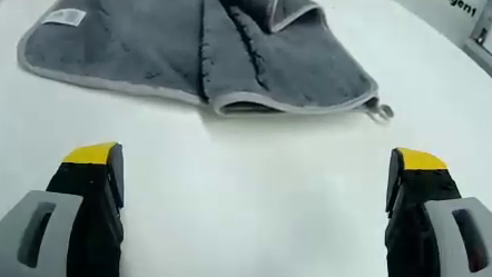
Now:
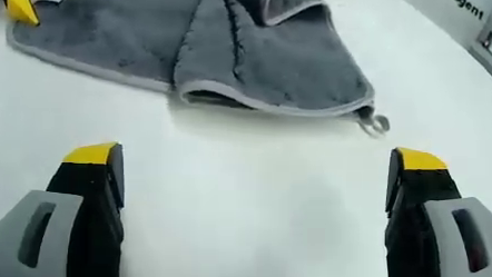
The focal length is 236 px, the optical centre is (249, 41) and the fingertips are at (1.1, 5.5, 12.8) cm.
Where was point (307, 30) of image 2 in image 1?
[306, 33]
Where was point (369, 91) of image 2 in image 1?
[373, 84]
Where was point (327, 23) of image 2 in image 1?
[322, 25]
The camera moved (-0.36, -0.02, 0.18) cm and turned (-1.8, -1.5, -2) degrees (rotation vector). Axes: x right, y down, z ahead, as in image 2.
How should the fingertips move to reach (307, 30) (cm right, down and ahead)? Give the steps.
Same point in image 1: (306, 33)
Lens distortion: small
Corrected for the turn = (306, 33) rotated by (1.8, 1.5, 2) degrees = (313, 28)
Shift in x = 313 - 307 = 6 px, too small to triangulate
Depth ~ 24.8 cm
Right of the camera ~ 6.3 cm
Down from the camera ~ -1.2 cm
From the fingertips = (right, down, depth) - fingertips = (6.3, -1.2, 24.8) - (1.1, 5.5, 12.8) = (5.2, -6.7, 12.0) cm
Between the fingers? no
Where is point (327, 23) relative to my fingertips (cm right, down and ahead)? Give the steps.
Same point in image 1: (322, 25)
Lens distortion: small
Corrected for the turn = (322, 25) rotated by (1.8, 1.5, 2) degrees = (330, 20)
Shift in x = 330 - 327 = 3 px, too small to triangulate
Depth ~ 25.8 cm
Right of the camera ~ 8.9 cm
Down from the camera ~ -2.0 cm
From the fingertips = (right, down, depth) - fingertips = (8.9, -2.0, 25.8) - (1.1, 5.5, 12.8) = (7.8, -7.5, 13.0) cm
Between the fingers? no
